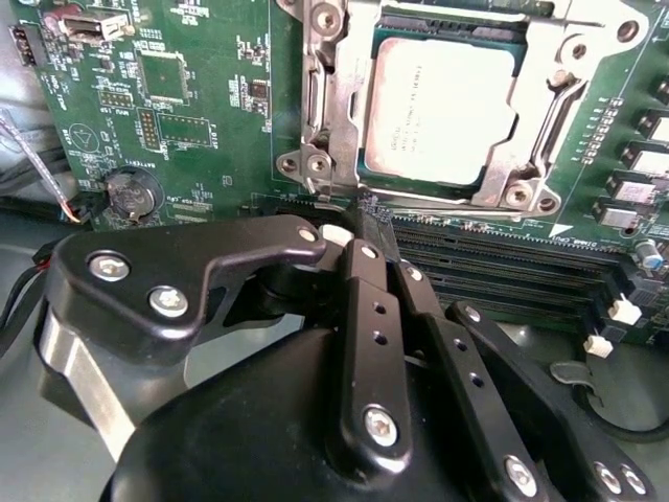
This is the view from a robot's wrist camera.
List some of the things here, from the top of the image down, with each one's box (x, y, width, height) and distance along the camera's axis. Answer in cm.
- metal CPU socket bracket: [276, 0, 373, 219]; 11.0 cm
- green motherboard: [10, 0, 659, 255]; 15.0 cm
- silver CPU processor: [276, 0, 373, 220]; 12.6 cm
- black memory slot: [394, 221, 225, 50]; 16.0 cm
- black memory slot: [400, 245, 201, 43]; 16.4 cm
- black memory slot: [421, 267, 170, 40]; 17.0 cm
- black memory slot: [434, 286, 145, 36]; 17.7 cm

